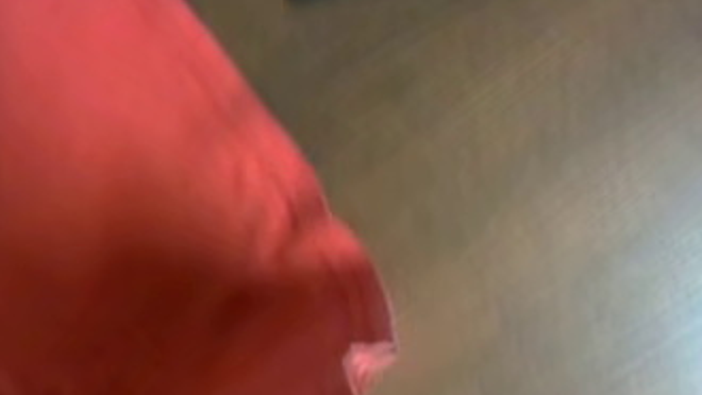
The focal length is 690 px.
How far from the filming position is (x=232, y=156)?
27.9cm

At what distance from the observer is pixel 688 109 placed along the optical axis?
27.1cm

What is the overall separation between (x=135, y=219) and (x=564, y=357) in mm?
181

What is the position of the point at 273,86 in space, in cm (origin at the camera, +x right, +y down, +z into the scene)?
(-3.2, -4.5, 28.4)

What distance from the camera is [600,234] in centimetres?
27.4

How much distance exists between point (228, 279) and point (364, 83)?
95mm

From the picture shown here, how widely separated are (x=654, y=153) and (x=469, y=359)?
0.349 feet

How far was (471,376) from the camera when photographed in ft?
0.916

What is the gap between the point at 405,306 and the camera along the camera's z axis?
0.281 meters

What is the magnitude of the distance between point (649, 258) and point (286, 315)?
144 mm

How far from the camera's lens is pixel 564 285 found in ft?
0.904

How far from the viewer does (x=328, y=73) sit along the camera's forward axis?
282 millimetres

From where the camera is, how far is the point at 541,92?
0.276 metres

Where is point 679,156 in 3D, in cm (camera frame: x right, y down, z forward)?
(12.4, -1.5, 27.2)

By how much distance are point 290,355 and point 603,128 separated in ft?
0.495

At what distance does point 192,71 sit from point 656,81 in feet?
0.587

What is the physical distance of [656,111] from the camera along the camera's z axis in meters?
0.272

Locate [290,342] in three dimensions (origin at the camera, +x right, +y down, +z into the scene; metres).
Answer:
(-0.025, 0.059, 0.276)
